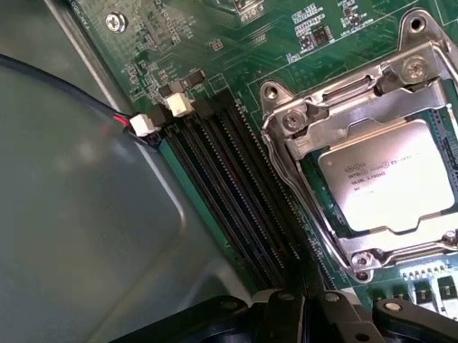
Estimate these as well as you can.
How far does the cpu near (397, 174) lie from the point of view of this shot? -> 13.4cm
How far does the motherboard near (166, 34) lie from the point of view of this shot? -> 14.3cm
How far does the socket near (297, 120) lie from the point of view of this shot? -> 13.8cm
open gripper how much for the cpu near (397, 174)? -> 4.3cm
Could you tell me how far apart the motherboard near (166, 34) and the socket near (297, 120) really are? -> 6.3cm
